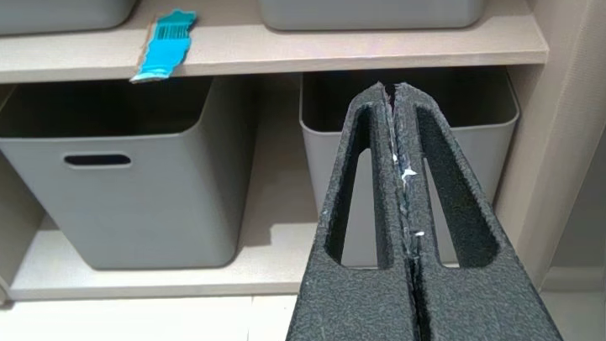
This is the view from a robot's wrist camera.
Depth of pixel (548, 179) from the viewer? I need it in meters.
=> Its depth is about 0.577 meters.
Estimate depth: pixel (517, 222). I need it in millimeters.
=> 661 millimeters or so.
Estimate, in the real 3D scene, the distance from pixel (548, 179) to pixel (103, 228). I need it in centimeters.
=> About 58.2 centimeters apart.
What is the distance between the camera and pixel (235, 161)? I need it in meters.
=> It's 0.842 meters away.
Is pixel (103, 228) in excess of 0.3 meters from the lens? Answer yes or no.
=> Yes
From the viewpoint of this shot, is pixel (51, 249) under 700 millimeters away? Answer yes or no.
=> No
